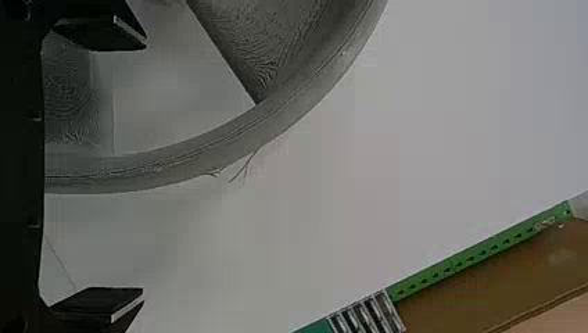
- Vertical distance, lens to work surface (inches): 9
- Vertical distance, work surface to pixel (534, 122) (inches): 0
